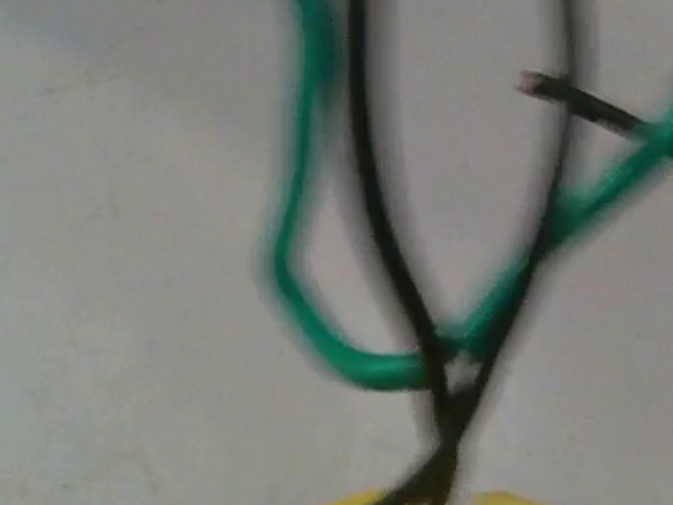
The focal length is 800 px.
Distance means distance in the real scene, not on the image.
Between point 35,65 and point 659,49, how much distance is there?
5.90 inches

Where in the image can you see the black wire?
[367, 122]

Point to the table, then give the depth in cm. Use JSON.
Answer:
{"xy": [27, 163], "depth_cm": 16.3}

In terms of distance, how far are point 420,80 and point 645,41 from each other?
6.4 centimetres

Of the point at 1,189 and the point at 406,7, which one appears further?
the point at 406,7

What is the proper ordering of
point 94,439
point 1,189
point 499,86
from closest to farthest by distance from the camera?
point 94,439 → point 1,189 → point 499,86

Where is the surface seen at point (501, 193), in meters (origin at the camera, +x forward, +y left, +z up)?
(0.172, -0.036, 0.013)

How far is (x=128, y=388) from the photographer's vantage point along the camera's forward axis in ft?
0.470

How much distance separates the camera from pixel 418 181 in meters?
0.171

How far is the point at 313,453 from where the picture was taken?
140 millimetres

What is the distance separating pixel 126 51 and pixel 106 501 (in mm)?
96

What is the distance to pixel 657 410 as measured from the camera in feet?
0.493

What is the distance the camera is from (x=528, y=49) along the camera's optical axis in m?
0.194

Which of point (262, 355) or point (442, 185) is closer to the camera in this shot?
point (262, 355)

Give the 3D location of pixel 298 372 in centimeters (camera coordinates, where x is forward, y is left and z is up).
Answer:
(14.7, 0.6, -2.2)

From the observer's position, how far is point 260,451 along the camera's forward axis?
0.459 ft

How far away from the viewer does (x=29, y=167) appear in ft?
0.535

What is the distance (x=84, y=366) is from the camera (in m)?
0.144

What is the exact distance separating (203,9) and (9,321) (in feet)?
0.276
